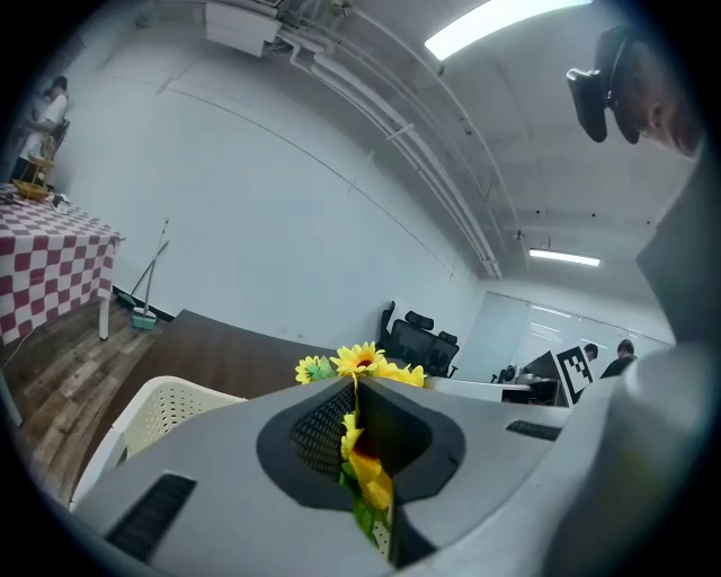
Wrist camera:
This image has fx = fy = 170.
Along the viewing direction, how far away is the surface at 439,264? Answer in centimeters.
It's about 272.5 centimeters away.
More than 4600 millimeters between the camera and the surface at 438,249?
No
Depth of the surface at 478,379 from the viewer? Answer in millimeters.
Somewhere near 2888 millimeters.
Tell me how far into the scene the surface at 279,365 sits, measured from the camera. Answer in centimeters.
Roughly 46.8 centimeters.
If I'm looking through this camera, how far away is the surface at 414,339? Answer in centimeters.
It's about 177.8 centimeters away.
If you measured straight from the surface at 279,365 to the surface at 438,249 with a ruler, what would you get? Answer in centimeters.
280.9 centimeters or so.
